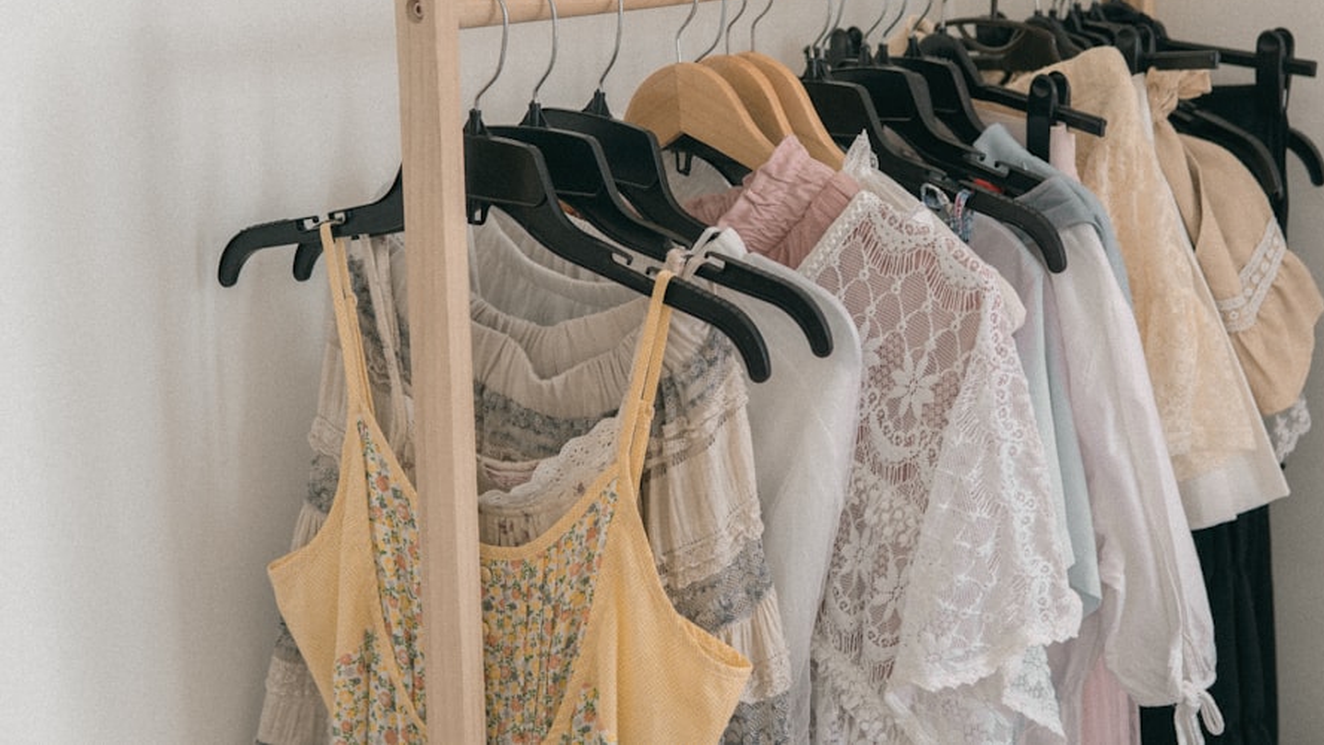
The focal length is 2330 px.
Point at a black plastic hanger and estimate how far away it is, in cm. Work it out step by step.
Location: (535, 213)
Endpoints: (240, 231), (758, 330)
Size in pixels = sqrt((758 - 240)^2 + (330 - 231)^2) = 527 px
True size: about 39.8 cm
Distance from the camera = focal length * true size / size in pixels = 2330 * 39.8 / 527 = 176.0 cm
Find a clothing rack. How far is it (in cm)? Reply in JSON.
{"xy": [447, 233], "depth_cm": 171.0}
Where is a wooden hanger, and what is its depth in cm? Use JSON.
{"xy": [697, 106], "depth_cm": 193.8}
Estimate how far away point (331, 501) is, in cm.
190.3
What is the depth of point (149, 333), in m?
1.895
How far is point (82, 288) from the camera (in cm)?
183.9
